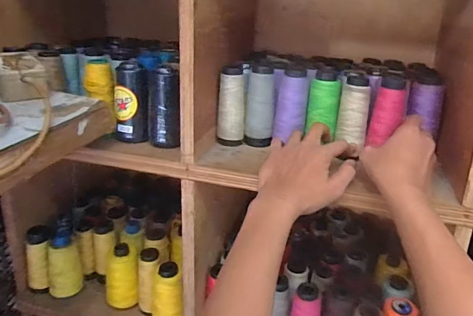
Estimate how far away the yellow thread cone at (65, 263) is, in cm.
67.1
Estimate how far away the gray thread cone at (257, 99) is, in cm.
58.0
